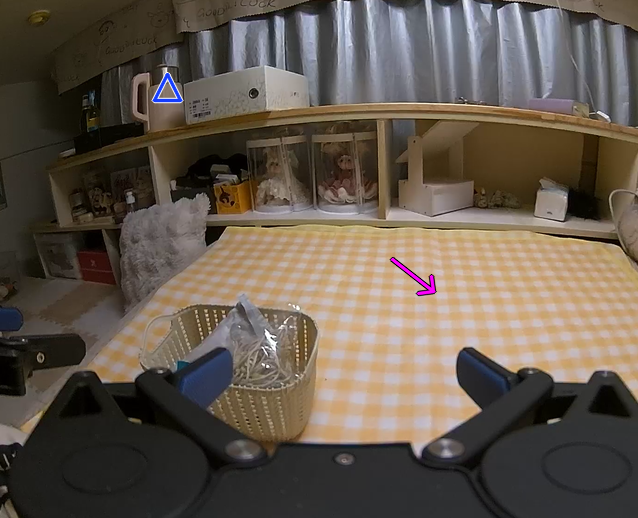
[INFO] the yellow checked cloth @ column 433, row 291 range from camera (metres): 0.588
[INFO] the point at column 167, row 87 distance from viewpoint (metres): 0.909
